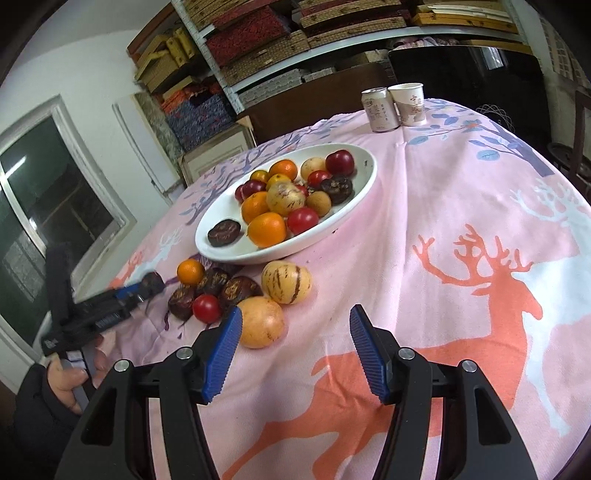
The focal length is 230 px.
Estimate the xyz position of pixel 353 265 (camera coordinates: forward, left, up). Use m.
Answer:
(0.189, -0.047, -0.012)

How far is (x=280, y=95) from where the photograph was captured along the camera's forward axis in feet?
3.44

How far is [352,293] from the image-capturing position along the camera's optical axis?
16.6 cm

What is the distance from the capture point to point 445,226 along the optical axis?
0.549 ft

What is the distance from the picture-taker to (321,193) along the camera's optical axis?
23.4 cm

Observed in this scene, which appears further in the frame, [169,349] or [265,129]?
[265,129]

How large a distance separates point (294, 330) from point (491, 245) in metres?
0.18

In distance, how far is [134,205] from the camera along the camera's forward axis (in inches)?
46.62

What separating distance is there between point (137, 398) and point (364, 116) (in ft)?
2.11

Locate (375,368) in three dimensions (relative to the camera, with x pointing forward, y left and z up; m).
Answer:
(0.075, -0.030, -0.045)

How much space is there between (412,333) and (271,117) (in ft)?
4.37

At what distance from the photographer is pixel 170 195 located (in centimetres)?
143.8

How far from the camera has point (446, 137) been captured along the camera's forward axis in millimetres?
269

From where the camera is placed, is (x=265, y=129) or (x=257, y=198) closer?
(x=257, y=198)

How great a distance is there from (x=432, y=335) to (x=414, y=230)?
96mm

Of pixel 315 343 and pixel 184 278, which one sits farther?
pixel 184 278

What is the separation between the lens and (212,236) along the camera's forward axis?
27.0 centimetres
